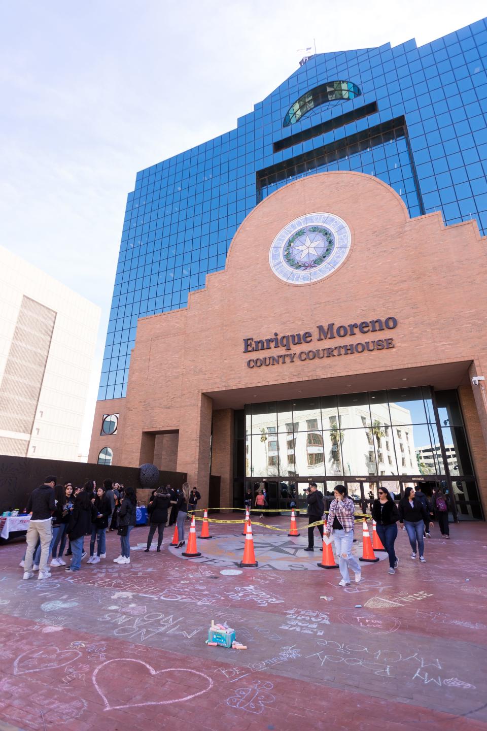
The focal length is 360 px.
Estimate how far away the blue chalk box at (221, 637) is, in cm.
428.9
